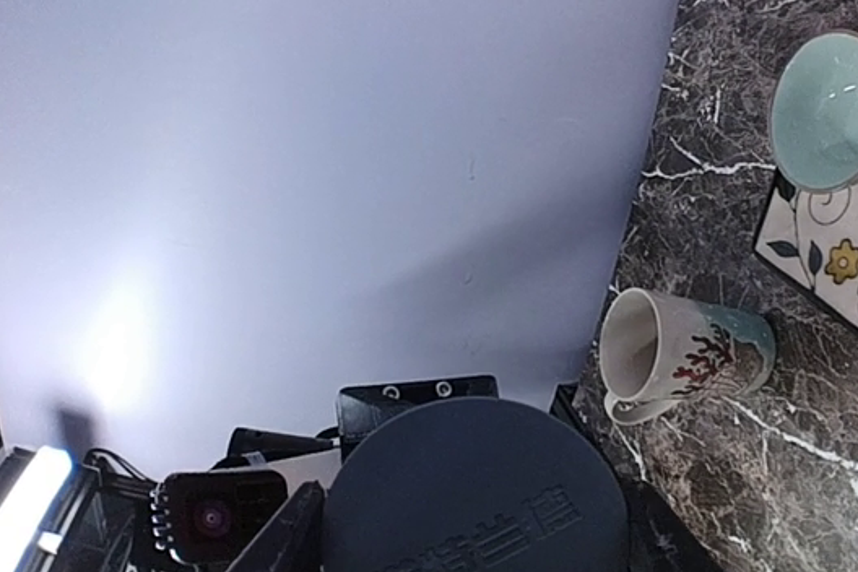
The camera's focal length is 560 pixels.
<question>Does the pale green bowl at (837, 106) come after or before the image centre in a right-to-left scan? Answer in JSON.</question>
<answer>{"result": "before"}</answer>
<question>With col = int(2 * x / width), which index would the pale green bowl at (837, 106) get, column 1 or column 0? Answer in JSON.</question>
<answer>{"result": "column 1"}</answer>
